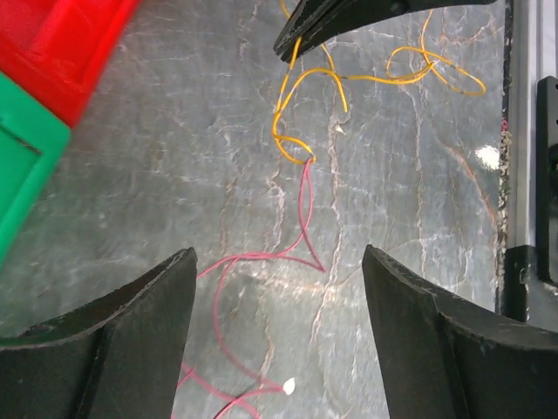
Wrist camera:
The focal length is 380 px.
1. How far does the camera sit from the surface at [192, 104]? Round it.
The camera is separated from the surface at [192, 104] by 21 centimetres.
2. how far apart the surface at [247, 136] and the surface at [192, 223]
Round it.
A string stretched from the surface at [247, 136] to the surface at [192, 223] would measure 6 centimetres.
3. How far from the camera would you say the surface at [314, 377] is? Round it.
Relative to the camera, the surface at [314, 377] sits at a depth of 20 centimetres.
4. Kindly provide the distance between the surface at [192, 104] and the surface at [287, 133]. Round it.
The estimated distance from the surface at [287, 133] to the surface at [192, 104] is 6 centimetres.
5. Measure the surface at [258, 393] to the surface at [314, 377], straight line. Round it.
The real-world distance between the surface at [258, 393] and the surface at [314, 377] is approximately 3 centimetres.
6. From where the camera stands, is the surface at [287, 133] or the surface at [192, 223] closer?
Out of the surface at [287, 133] and the surface at [192, 223], closest to the camera is the surface at [192, 223].
